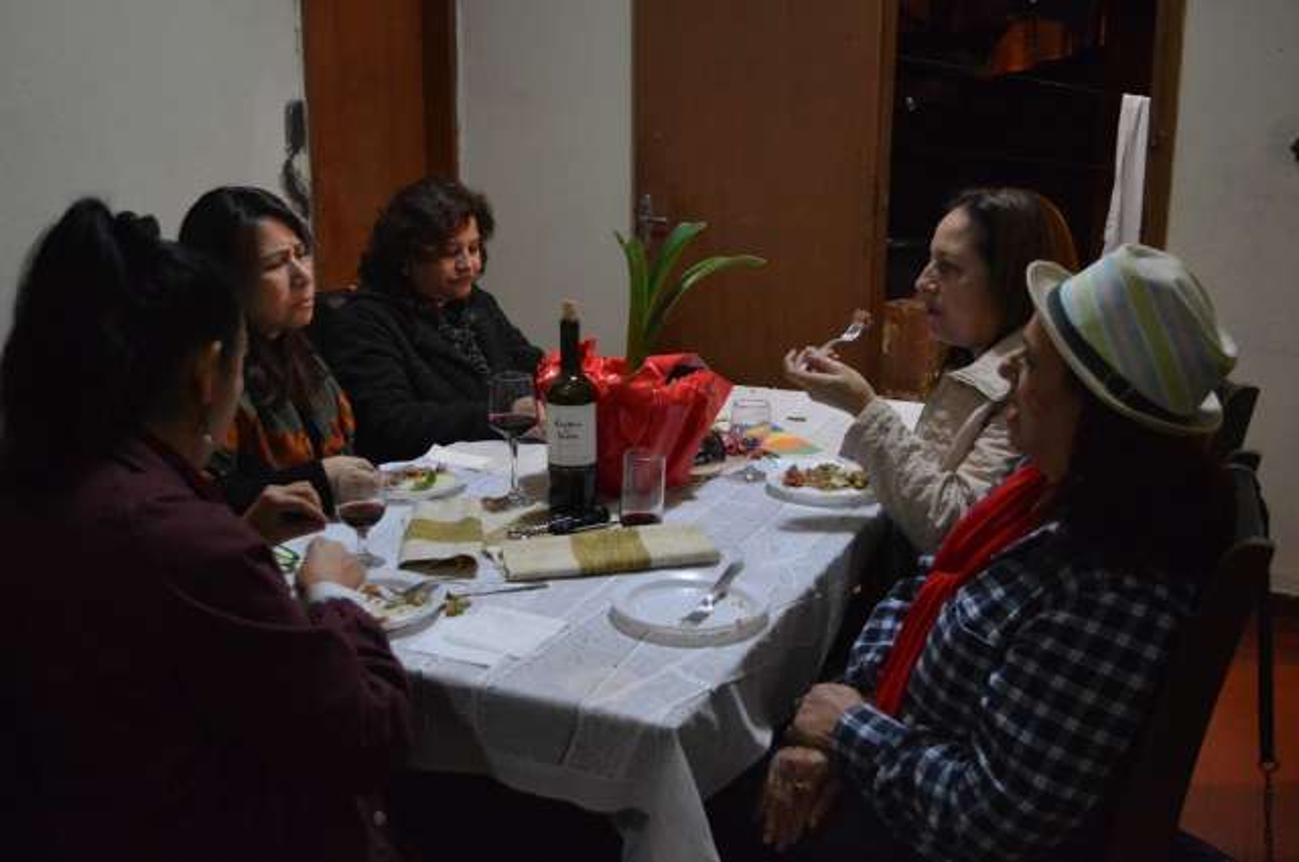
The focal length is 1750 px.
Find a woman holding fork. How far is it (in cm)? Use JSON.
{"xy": [969, 368], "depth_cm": 293.7}
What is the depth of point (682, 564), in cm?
262.9
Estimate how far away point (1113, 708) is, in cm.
210.6
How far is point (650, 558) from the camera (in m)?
2.619
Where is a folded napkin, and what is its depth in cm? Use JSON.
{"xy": [607, 552], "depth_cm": 263.2}
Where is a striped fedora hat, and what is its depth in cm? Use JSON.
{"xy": [1139, 335], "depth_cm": 219.5}
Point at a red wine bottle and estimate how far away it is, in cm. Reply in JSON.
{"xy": [571, 426], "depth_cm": 278.0}
